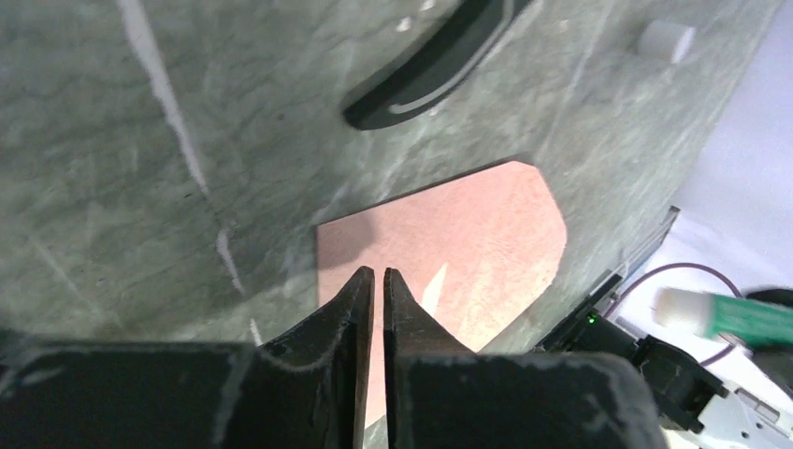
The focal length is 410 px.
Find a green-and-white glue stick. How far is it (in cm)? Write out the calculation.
Pixel: (703, 313)
Endpoints: (722, 334), (729, 296)
Apparent span = sqrt((729 - 722)**2 + (334 - 296)**2) = 39 px
Physical span ~ 1.6 cm
Depth = focal length * physical span / apparent span = 410 * 1.6 / 39 = 16.8 cm
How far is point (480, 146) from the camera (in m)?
0.180
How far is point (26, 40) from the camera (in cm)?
7.0
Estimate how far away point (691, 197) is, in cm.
62.5
